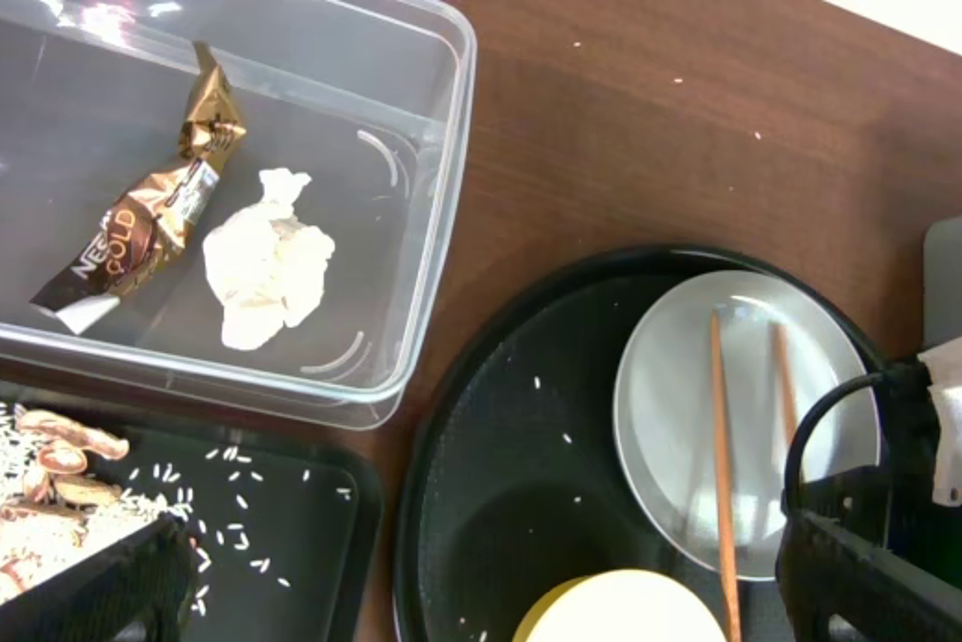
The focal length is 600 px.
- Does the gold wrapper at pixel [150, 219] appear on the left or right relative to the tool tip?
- Left.
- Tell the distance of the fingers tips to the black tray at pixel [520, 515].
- Roughly 254 millimetres.
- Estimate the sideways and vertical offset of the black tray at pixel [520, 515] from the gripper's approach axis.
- 17 millimetres to the right, then 169 millimetres down.
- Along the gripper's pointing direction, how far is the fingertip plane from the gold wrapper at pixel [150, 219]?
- Roughly 218 millimetres.
